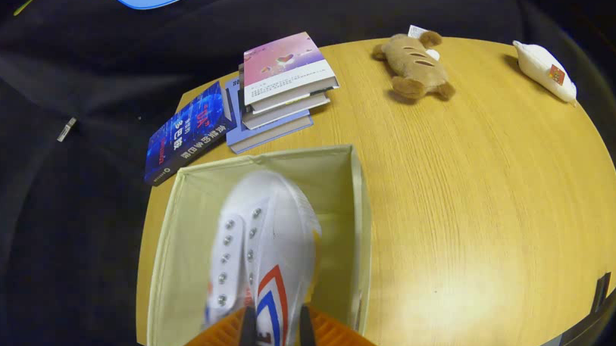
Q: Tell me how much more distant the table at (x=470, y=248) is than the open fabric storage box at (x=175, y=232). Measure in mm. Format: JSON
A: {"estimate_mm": 37}
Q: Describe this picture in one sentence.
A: A gripper with orange fingers is at an open cream box on a wooden table, with books, a brown plush toy and a small white item nearby.
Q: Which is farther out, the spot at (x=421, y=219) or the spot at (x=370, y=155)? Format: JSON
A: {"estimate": "spot at (x=370, y=155)"}
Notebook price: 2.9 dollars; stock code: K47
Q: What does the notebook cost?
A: 2.9 dollars
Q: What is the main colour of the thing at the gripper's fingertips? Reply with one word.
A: White
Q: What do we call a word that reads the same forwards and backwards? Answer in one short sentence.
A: It is called a palindrome.
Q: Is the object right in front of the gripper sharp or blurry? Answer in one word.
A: Blurry
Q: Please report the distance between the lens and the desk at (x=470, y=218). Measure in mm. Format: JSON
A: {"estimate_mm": 287}
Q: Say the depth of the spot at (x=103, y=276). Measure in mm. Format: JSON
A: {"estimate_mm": 548}
